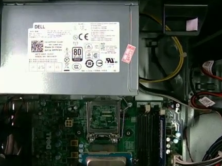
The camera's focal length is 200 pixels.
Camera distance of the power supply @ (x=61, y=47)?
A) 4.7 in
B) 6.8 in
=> B
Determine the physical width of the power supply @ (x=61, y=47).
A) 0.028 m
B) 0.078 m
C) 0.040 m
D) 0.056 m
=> B
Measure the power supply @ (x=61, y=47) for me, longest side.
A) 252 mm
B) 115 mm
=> B
